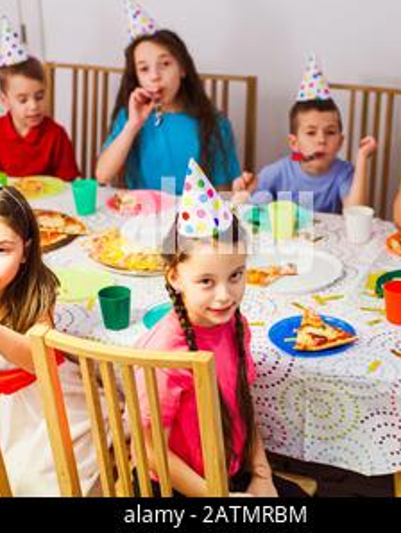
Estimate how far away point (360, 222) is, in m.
2.320
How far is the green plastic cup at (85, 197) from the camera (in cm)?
252.9
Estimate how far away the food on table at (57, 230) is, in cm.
240.8
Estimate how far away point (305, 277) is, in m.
2.172
